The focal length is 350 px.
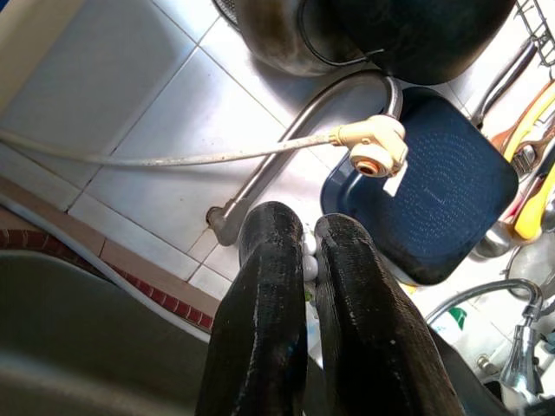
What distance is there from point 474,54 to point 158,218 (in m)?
0.437

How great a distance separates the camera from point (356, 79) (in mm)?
434

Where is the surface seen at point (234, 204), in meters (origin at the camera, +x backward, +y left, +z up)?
(-0.481, 0.061, 0.003)

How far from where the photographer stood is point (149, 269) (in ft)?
1.601

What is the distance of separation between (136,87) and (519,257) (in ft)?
2.714

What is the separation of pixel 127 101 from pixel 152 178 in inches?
4.03

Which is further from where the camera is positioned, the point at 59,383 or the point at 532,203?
the point at 532,203

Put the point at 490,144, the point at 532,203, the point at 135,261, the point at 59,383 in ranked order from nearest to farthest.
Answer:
the point at 59,383
the point at 135,261
the point at 490,144
the point at 532,203

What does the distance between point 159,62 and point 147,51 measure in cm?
1.8

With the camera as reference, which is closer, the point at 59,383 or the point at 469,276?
the point at 59,383

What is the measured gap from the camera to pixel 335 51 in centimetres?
38.3

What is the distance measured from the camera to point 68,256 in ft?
1.267

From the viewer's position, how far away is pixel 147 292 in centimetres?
43.5

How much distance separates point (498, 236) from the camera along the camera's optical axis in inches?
26.55

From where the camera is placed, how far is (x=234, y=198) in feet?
1.614

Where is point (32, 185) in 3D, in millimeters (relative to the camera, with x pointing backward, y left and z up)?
(-427, 303, 26)

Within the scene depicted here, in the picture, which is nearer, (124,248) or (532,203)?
(124,248)

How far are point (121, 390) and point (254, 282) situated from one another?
48.1 centimetres

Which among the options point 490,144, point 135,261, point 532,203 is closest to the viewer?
point 135,261

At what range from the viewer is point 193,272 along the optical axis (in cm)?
53.9

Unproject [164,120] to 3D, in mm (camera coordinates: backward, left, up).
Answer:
(-461, 152, 114)

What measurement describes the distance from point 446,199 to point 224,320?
569mm

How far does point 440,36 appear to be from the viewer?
328mm
